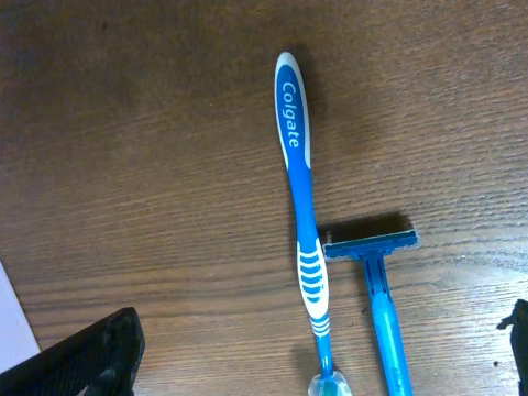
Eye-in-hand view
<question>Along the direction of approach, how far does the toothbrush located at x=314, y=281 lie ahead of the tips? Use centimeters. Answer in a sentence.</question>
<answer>For the fingertips to be even with the toothbrush located at x=314, y=281, the arm must advance 5.8 cm.</answer>
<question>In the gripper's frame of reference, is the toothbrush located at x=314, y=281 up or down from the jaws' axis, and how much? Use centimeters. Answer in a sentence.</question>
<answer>The TCP, moving up or down in the gripper frame to center on the toothbrush located at x=314, y=281, needs to go 3.0 cm down.</answer>
